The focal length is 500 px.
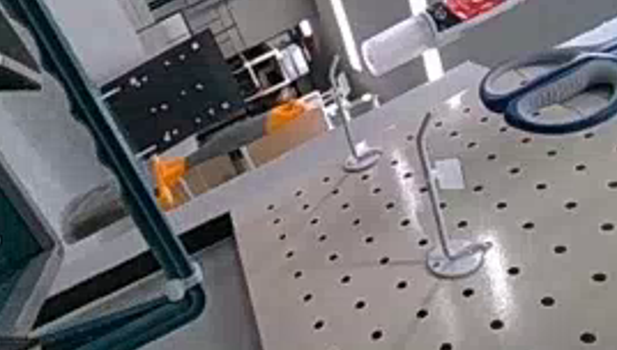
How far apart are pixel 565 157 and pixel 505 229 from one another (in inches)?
3.29

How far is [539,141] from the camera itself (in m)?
0.40

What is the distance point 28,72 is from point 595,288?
0.27 metres

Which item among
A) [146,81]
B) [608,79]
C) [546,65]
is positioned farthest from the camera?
[146,81]

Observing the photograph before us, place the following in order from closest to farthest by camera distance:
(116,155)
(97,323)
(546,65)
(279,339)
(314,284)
(116,155) → (97,323) → (546,65) → (279,339) → (314,284)

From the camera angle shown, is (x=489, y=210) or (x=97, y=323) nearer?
(x=97, y=323)

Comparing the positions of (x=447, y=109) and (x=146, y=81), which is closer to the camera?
(x=447, y=109)

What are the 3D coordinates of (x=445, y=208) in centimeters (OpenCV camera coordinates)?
(9.7, 2.5, 36.8)

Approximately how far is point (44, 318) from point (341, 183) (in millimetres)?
341

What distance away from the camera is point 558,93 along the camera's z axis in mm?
271

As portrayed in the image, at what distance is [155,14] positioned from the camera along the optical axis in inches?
232.52

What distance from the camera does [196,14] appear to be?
620.4 cm

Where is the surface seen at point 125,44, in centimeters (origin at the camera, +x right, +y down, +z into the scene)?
(-179.1, -127.2, 481.7)

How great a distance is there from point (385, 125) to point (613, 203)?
0.945 feet

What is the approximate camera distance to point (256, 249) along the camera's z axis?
0.41 metres

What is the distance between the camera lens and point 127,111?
4268mm

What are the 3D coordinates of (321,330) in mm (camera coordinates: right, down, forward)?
(8, 98, 308)

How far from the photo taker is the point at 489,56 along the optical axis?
3386 millimetres

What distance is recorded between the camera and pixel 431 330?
27.8cm

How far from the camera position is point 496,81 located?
0.972 ft

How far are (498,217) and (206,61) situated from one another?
4.32 metres

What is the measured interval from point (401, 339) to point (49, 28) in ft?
0.76

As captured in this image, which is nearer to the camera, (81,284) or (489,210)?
(489,210)
